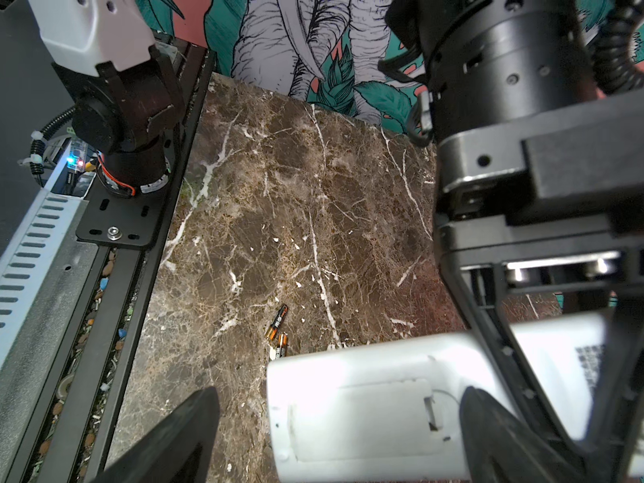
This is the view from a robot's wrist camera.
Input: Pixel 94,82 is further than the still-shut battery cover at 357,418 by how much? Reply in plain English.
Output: Around 12.4 centimeters deeper.
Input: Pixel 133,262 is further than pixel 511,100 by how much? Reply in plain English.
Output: Around 22.8 centimeters deeper.
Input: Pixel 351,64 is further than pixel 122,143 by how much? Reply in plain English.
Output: Around 29.8 centimeters deeper.
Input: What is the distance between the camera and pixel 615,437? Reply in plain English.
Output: It's 7.5 centimeters away.
